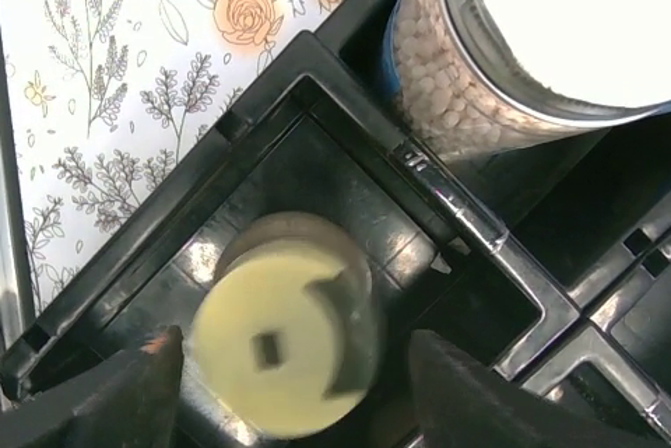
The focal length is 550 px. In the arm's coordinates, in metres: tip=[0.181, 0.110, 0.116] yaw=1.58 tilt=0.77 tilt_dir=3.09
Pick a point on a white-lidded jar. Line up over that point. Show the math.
White-lidded jar: at (501, 62)
Where the gripper would land: (294, 343)
Error right in the image ≈ 0.036 m
Error up in the image ≈ 0.063 m
Image right, in the arm's axes = (cos(yaw), sin(yaw)) = (cos(1.58), sin(1.58)) = (-0.009, 1.000)
Image up, in the arm's axes = (-sin(yaw), cos(yaw)) = (-1.000, -0.009)
Move = error right × image right + error up × image up = 0.036 × (-0.009, 1.000) + 0.063 × (-1.000, -0.009) = (-0.063, 0.035) m
Target = tip + move = (0.181, 0.110) + (-0.063, 0.035) = (0.118, 0.145) m
Length of the move = √((-0.063)² + 0.035²) = 0.072 m
Lined up before the move (within 0.02 m)? 0.072 ≥ 0.02, so no
